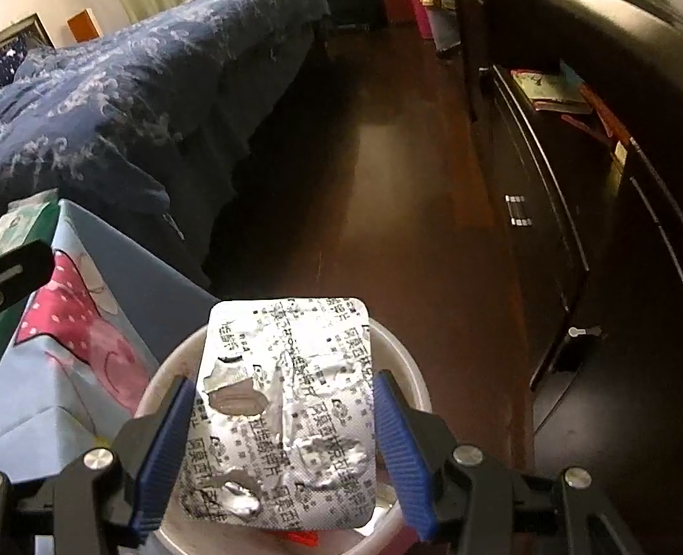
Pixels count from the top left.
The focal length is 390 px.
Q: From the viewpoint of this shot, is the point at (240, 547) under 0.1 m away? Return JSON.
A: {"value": false}
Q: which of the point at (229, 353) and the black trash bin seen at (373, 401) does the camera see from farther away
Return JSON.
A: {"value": null}
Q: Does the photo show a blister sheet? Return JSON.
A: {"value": true}
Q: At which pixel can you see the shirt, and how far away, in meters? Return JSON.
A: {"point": null, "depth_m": null}
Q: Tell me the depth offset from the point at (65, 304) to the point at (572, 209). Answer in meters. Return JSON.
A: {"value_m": 0.147}
